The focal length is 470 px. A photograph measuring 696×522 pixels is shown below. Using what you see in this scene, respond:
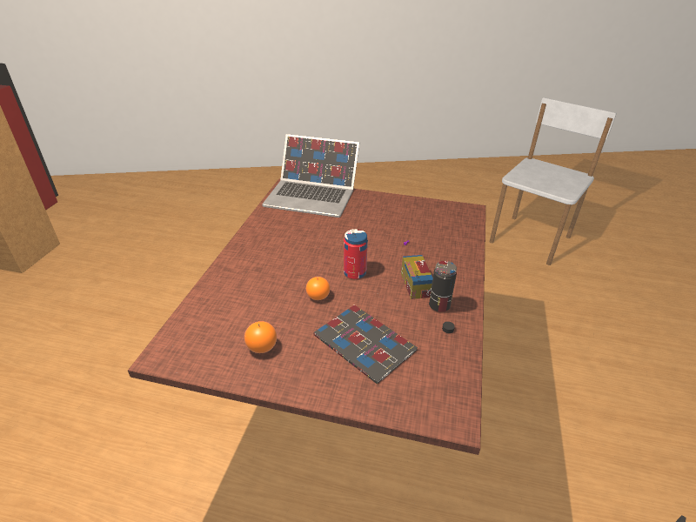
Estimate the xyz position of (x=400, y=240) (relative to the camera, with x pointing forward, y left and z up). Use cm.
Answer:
(167.8, -18.7, 7.3)

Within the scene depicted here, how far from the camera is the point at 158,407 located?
2064mm

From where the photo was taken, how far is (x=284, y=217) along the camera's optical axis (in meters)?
1.794

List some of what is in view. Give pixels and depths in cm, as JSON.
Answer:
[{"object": "jar", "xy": [443, 286], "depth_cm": 131.9}, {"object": "book", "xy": [365, 343], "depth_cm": 126.9}, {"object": "laptop", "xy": [315, 176], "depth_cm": 197.6}]

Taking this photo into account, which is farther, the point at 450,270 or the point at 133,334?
the point at 133,334

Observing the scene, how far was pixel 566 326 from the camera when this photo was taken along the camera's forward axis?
2.495m

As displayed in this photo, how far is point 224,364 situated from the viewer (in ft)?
3.995

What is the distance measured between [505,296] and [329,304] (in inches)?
62.91

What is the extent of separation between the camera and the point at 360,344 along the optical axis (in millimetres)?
1267

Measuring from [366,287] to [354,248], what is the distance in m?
0.135

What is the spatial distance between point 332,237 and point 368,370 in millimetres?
622

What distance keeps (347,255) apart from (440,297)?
12.21 inches

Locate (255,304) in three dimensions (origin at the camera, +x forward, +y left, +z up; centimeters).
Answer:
(139.9, 27.5, -13.0)

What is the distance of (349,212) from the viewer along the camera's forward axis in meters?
1.825

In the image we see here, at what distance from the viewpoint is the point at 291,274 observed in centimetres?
151.6

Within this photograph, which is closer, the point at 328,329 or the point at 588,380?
the point at 328,329

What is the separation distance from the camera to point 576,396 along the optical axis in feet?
7.019

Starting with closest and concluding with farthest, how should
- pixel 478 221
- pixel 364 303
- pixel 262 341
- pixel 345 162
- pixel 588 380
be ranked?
pixel 262 341 → pixel 364 303 → pixel 478 221 → pixel 345 162 → pixel 588 380
